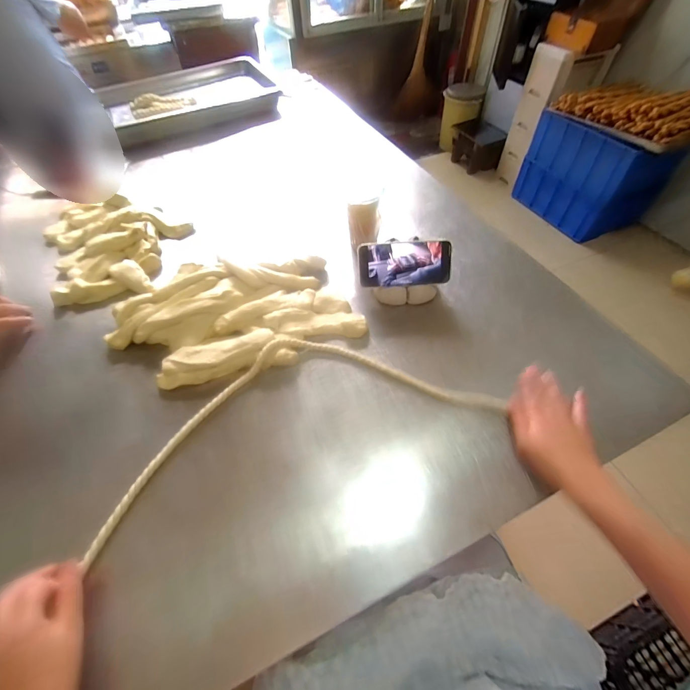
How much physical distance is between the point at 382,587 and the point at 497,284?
509 mm

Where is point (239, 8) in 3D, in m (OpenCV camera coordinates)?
(-0.581, -1.855, 1.834)

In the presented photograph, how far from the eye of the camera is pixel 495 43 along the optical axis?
79.49 inches

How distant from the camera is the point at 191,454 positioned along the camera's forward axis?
17.42 inches

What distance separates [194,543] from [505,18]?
2.78 meters

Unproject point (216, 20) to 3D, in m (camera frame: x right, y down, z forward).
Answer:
(-0.546, -1.372, 1.409)

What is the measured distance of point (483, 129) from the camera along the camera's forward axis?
6.875 ft

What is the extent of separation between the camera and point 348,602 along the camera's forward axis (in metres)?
0.35

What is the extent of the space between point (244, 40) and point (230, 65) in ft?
1.29

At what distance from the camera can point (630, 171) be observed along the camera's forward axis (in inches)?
56.62

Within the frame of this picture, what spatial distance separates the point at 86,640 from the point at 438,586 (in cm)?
40.7

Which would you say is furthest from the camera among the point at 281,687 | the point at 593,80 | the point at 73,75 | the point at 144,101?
the point at 593,80

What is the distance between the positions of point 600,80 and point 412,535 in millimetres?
2433

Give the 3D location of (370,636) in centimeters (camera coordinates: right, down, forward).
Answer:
(3.0, 34.1, 38.9)

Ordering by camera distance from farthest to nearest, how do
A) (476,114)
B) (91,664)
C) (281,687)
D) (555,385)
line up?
(476,114)
(555,385)
(281,687)
(91,664)

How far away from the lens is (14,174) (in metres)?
0.90

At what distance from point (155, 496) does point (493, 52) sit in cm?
282.0

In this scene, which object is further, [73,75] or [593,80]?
[593,80]

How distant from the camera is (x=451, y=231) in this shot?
70.1cm

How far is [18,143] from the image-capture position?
1290 millimetres

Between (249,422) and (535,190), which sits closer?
(249,422)

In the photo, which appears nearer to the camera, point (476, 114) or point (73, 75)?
point (73, 75)

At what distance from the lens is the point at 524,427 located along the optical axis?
0.43 metres
